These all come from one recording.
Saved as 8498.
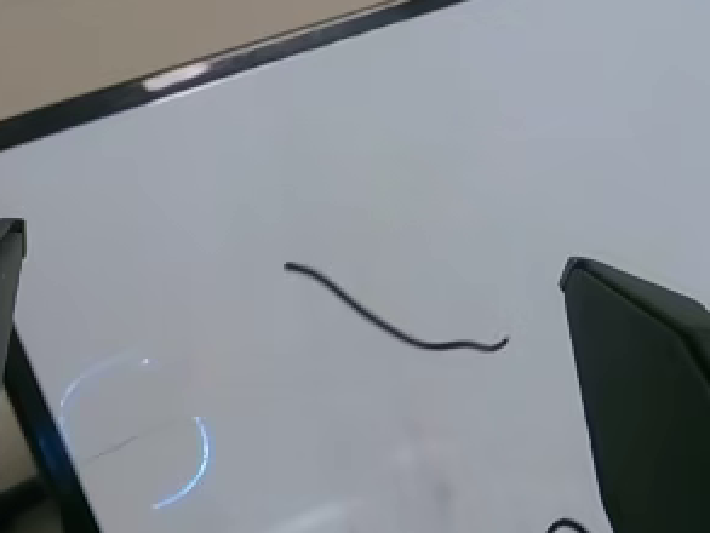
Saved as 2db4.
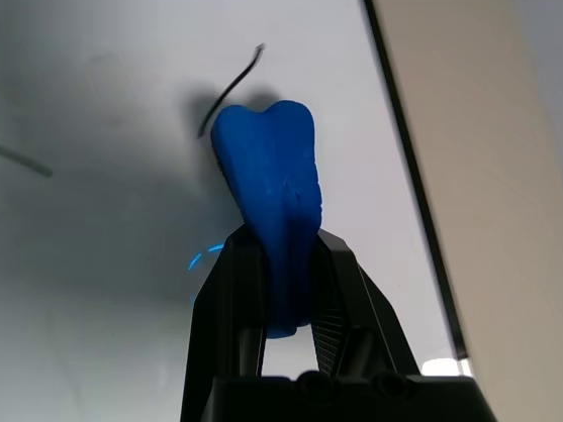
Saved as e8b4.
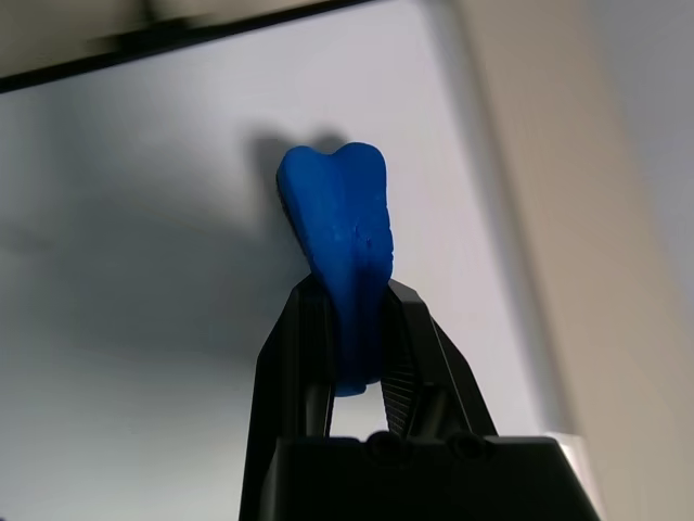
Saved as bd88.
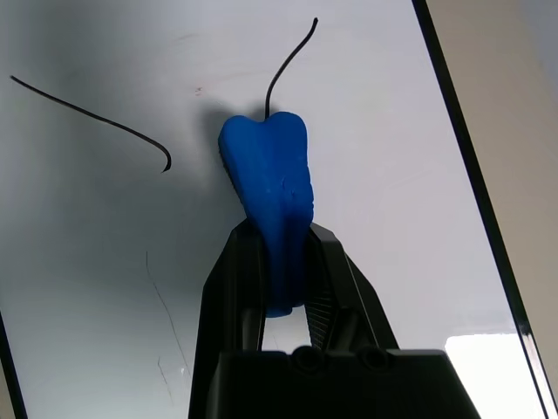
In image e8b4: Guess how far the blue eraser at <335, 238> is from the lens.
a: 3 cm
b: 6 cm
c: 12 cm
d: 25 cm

c

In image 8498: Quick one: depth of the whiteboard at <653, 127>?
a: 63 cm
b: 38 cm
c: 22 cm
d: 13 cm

c

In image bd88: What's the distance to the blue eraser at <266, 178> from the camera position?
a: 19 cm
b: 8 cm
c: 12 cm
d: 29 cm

c

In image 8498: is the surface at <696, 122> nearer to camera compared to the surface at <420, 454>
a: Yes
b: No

b

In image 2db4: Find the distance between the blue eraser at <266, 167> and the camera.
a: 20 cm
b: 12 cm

b

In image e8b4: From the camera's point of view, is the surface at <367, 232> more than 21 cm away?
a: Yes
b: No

b

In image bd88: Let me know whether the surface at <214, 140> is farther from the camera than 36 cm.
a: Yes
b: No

b

